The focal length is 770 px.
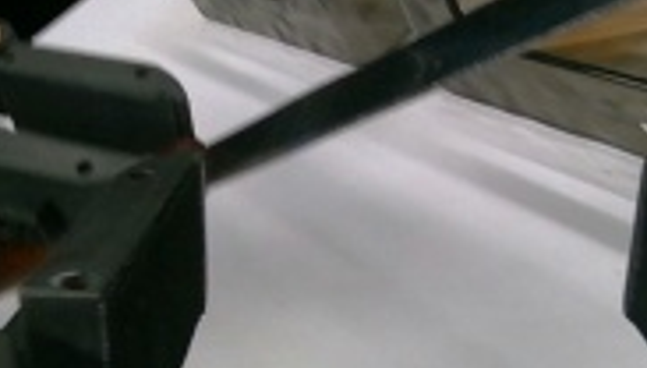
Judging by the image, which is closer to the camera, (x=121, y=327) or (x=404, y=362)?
(x=121, y=327)

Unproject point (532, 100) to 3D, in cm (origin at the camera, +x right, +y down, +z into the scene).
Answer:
(6.4, -2.5, 23.1)

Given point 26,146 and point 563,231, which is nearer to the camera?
point 26,146

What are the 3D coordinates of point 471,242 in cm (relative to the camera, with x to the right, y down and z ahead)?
(4.3, 1.7, 22.1)

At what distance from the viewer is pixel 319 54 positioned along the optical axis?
0.329m

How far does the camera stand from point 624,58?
0.610 feet

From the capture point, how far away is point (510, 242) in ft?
0.701

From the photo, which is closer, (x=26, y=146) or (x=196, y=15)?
(x=26, y=146)

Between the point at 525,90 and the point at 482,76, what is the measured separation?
0.018 m

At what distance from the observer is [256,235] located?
0.270 meters

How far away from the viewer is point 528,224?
0.215 metres

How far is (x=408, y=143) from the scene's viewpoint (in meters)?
0.263

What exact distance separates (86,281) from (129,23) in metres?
0.409

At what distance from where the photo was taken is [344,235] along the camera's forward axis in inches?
9.77

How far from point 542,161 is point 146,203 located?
166 millimetres

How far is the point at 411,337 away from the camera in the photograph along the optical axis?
20.9cm

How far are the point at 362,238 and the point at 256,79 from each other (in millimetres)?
125
